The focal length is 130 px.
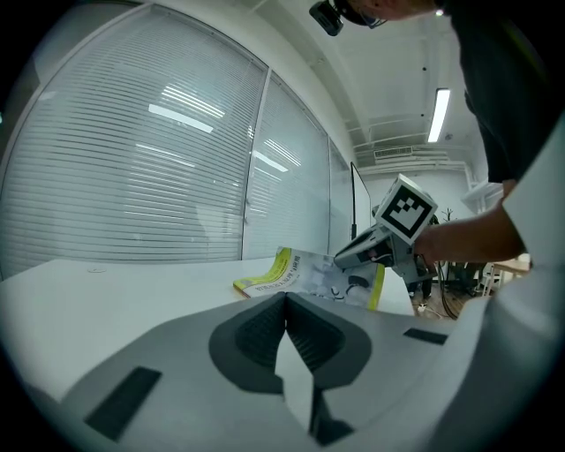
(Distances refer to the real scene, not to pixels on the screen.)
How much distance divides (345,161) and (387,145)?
60.90 inches

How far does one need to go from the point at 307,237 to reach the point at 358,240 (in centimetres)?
84.5

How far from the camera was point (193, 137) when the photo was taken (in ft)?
1.436

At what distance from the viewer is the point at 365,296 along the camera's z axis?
19.6 centimetres

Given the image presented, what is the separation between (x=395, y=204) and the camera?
144 mm

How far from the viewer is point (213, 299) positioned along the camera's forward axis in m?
0.225

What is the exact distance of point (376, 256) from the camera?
185 millimetres

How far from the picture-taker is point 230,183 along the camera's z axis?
58.7 cm

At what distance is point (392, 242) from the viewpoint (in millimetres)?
159

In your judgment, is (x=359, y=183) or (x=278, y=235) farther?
(x=359, y=183)

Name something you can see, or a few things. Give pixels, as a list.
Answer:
- raised book (291,273)

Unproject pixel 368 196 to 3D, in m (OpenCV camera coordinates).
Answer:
(1.256, -0.420, 1.740)

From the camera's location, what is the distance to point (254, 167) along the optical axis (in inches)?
26.82

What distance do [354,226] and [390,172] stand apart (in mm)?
2824

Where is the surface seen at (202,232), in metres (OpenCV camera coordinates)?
(-0.328, 0.031, 0.497)

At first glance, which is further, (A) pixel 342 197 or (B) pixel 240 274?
(A) pixel 342 197

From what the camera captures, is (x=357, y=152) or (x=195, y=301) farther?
(x=357, y=152)

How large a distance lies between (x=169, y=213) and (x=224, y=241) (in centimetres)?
25.8
